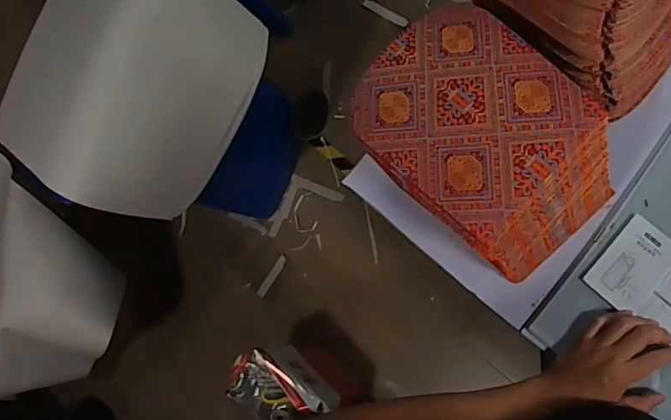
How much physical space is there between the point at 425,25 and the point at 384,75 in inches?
2.63

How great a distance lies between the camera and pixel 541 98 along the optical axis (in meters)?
0.430

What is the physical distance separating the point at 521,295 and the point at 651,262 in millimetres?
158

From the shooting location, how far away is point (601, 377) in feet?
1.528

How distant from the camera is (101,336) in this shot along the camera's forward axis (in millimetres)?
1739

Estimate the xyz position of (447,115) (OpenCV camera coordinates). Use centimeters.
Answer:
(10.2, -8.7, 46.9)

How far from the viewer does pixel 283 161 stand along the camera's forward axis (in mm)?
1913

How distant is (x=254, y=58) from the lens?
51.61 inches

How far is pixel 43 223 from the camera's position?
1.600m

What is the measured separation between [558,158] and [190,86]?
0.985 meters

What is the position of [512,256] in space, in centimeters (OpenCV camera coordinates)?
(16.8, 4.7, 48.0)

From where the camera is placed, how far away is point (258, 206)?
6.279ft

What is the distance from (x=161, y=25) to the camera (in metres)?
1.153

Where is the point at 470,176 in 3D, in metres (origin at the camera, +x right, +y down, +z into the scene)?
(0.118, -0.029, 0.448)

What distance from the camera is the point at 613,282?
0.520 m
